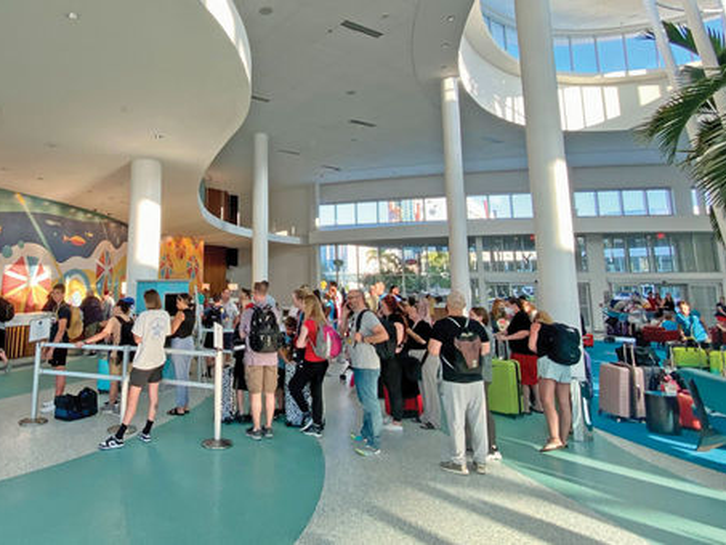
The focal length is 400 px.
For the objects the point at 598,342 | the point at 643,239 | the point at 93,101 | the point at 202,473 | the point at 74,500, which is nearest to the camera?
the point at 74,500

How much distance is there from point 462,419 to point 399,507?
3.16ft

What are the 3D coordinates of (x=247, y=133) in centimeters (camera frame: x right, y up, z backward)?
(-416, 495, -1407)

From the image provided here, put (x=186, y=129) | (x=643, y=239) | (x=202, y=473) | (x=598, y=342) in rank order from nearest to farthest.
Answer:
1. (x=202, y=473)
2. (x=186, y=129)
3. (x=598, y=342)
4. (x=643, y=239)

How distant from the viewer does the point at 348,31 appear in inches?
353

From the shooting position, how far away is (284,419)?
5139mm

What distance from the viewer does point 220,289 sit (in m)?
21.5

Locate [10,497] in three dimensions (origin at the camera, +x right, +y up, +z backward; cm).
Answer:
(-270, -172, -293)

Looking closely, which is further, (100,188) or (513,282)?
(513,282)

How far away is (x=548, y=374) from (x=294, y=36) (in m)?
8.78

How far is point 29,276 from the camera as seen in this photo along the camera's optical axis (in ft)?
34.8

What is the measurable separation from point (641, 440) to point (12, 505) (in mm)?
5922

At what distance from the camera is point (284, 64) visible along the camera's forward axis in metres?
10.2

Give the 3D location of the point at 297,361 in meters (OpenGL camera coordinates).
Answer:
(-0.79, -1.05, -4.69)

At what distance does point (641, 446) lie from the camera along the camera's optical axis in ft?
14.3

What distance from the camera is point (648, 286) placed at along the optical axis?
18345 millimetres

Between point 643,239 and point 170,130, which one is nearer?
point 170,130

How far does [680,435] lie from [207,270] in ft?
65.4

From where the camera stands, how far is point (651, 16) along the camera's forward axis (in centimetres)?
779

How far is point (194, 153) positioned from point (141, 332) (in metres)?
5.40

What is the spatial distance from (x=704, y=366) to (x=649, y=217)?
12223 mm

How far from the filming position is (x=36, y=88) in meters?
5.37

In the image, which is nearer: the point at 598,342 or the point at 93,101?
the point at 93,101
